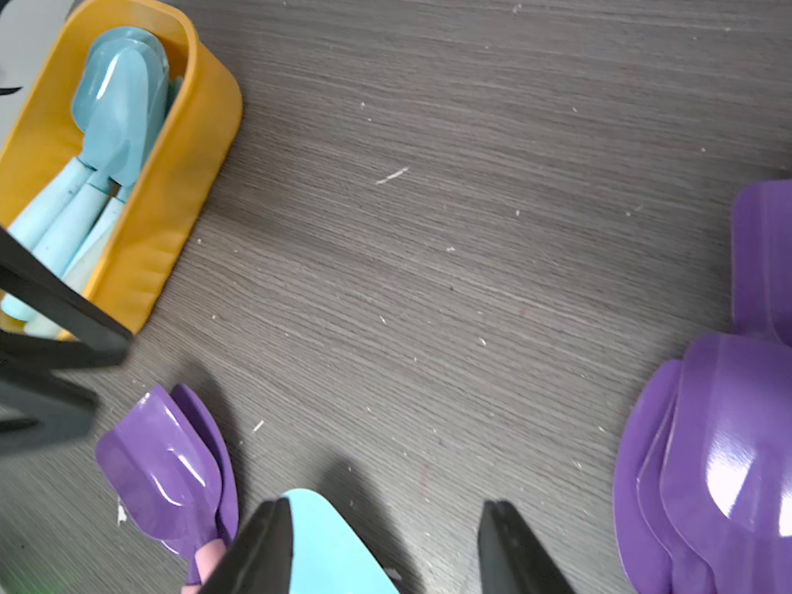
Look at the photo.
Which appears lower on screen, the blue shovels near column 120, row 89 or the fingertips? the fingertips
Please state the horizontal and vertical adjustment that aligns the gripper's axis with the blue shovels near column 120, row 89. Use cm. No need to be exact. left: 20cm / up: 4cm
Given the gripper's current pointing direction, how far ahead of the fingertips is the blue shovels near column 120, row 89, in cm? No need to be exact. 29cm
